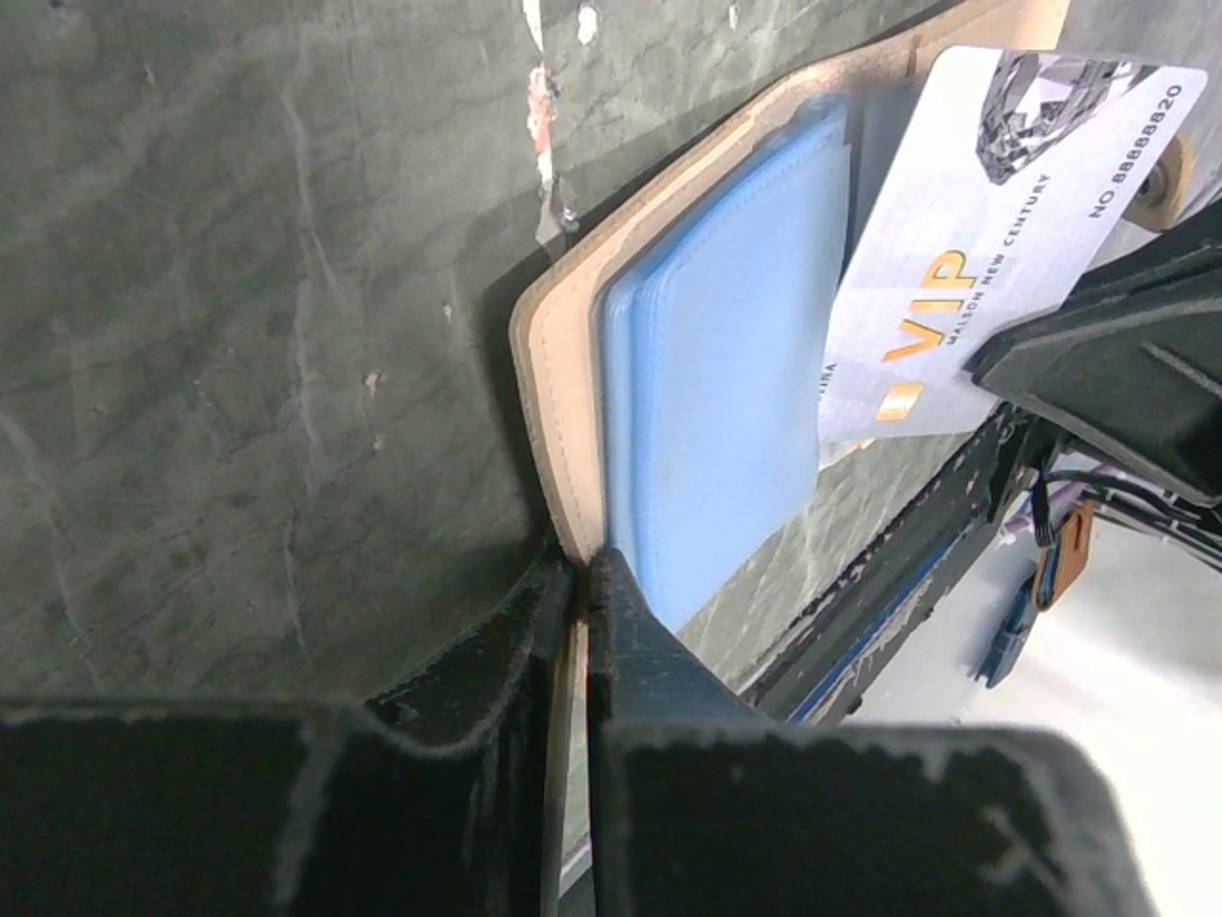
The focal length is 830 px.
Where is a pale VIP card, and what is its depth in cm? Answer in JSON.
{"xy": [1039, 128], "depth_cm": 13.9}
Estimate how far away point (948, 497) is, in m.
0.36
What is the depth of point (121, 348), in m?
0.08
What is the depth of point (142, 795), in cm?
3.2
